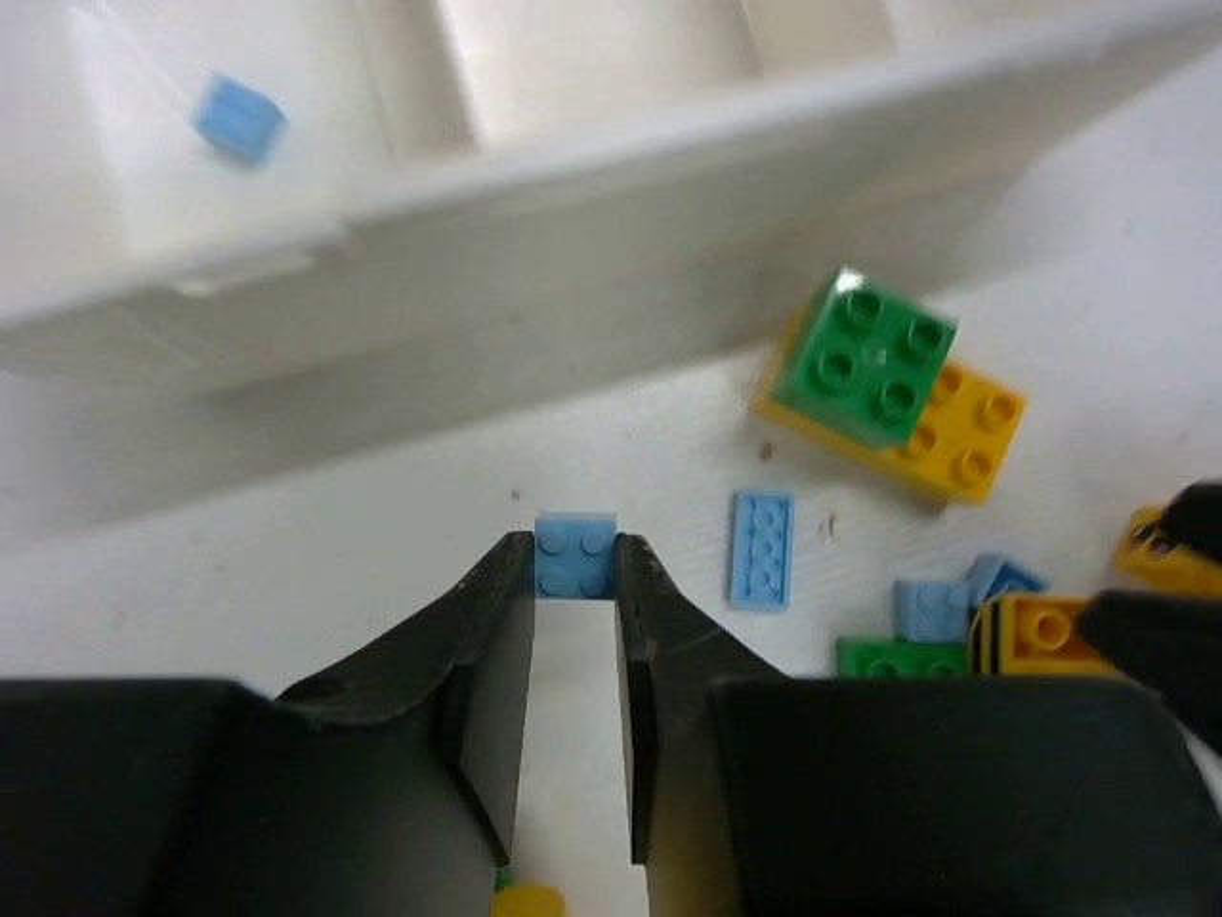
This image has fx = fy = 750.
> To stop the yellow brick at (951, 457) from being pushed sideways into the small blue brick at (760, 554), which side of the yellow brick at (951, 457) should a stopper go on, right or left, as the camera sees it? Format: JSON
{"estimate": "left"}
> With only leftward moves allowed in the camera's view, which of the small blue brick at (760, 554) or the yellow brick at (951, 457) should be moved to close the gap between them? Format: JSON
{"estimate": "the yellow brick"}
